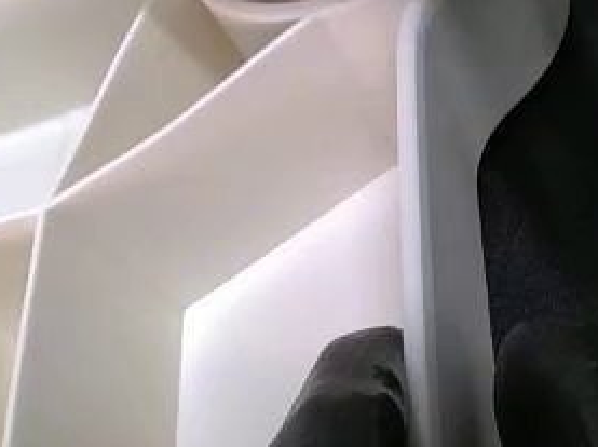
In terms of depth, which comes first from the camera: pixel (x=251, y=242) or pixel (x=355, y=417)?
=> pixel (x=355, y=417)
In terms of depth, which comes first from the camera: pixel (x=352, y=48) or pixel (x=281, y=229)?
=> pixel (x=352, y=48)
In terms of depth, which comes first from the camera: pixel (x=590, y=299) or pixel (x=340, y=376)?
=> pixel (x=340, y=376)
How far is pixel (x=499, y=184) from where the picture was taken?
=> around 14.3 cm
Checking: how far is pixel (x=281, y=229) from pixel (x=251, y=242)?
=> around 0.6 cm
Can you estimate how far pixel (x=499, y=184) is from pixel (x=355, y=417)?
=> around 7.8 cm
